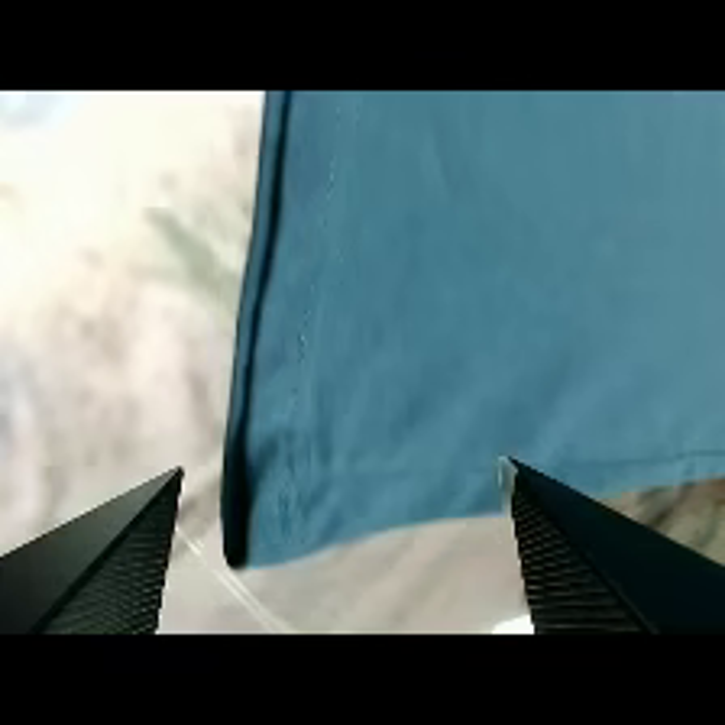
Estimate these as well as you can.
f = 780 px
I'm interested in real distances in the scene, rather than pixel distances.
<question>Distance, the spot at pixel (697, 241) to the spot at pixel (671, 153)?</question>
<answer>About 0.039m</answer>
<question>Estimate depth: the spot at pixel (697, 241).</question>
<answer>About 0.318m</answer>
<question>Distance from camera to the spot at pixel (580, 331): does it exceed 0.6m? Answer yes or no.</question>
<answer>No</answer>
